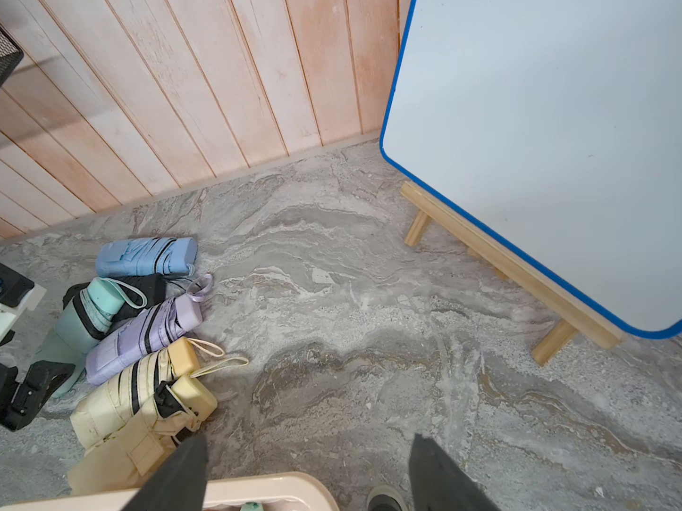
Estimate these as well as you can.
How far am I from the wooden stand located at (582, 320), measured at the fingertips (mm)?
265 mm
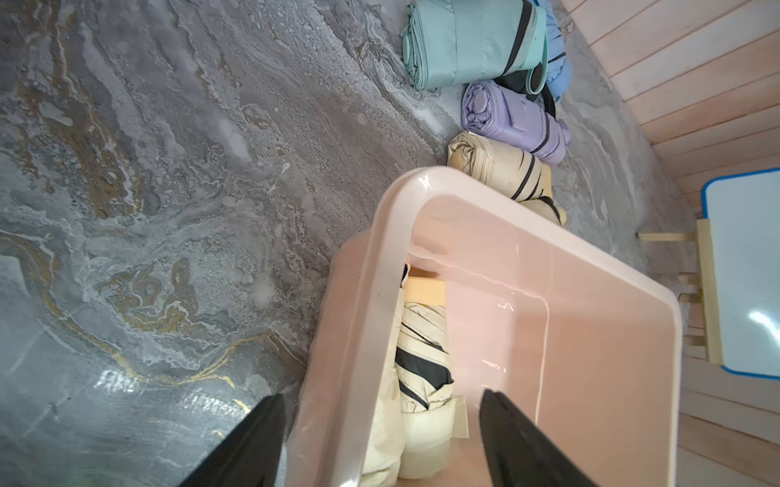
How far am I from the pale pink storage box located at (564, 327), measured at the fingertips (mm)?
266 mm
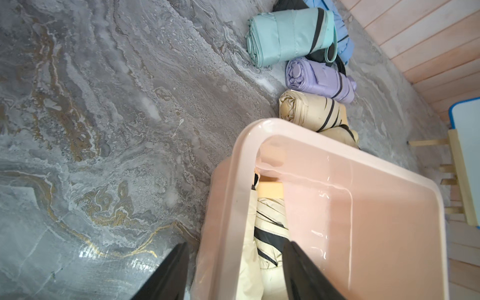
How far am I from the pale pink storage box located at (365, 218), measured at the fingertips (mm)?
266 mm
